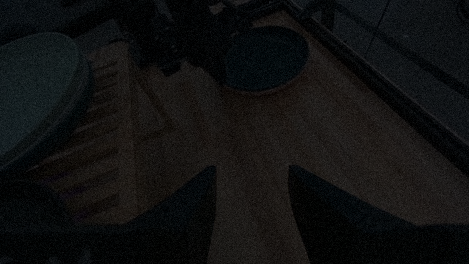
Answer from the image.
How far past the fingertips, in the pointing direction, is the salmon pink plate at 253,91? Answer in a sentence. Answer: That'd be 34.5 cm.
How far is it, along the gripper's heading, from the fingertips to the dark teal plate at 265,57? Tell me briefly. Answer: Roughly 43.7 cm ahead of the tips.
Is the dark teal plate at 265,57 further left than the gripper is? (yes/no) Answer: No.
